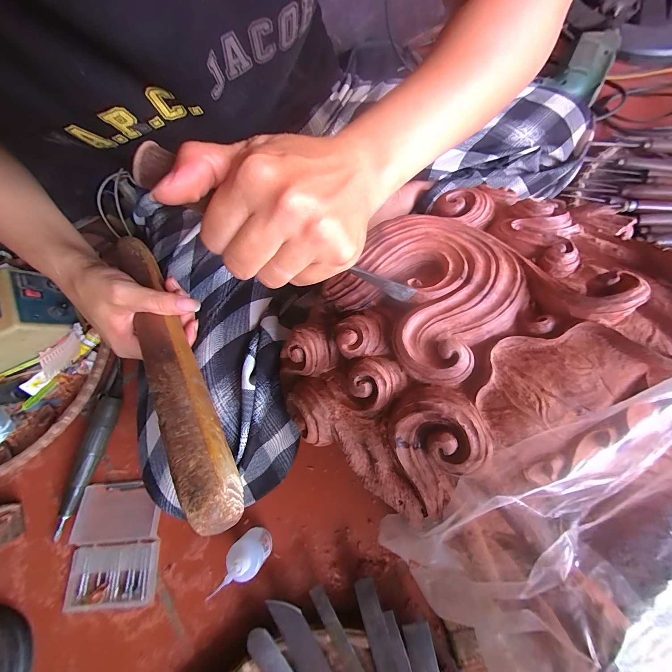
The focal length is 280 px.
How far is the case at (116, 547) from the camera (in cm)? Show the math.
Edge pixels: (110, 483), (110, 609)
Actual span ~ 14.6 cm
Span in pixels = 609 - 483 = 126 px
Depth = focal length * actual span / span in pixels = 280 * 14.6 / 126 = 32.4 cm
